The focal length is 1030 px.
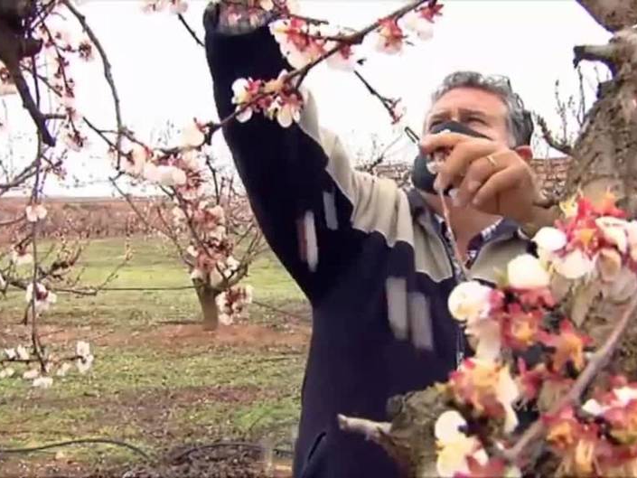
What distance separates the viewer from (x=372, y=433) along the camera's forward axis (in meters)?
0.59

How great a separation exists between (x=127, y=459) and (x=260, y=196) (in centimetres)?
428

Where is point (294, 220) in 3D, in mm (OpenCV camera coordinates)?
(-33, -25, 1403)

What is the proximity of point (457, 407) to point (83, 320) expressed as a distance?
9504mm

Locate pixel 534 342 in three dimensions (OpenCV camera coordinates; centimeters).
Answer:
(11, 5, 54)

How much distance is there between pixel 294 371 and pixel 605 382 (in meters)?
6.87

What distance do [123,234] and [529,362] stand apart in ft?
45.4

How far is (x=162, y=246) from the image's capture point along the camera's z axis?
12.0 m

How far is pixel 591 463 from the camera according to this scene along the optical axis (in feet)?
1.66

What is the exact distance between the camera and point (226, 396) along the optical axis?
267 inches

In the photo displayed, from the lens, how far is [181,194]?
254cm

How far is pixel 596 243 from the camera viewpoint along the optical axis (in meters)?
0.57

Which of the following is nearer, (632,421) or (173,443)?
(632,421)

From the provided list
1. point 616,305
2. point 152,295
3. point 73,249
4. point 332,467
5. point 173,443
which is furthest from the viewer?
point 152,295

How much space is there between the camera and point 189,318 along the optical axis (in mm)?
10013

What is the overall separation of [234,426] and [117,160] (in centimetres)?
410

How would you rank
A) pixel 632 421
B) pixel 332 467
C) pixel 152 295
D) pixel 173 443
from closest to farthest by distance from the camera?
1. pixel 632 421
2. pixel 332 467
3. pixel 173 443
4. pixel 152 295

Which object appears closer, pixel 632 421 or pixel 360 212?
pixel 632 421

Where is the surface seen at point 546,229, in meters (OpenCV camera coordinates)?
(0.13, -0.01, 0.58)

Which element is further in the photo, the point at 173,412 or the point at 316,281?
the point at 173,412

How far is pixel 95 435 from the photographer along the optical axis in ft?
19.6

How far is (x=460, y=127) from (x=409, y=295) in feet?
0.80

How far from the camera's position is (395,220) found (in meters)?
1.48
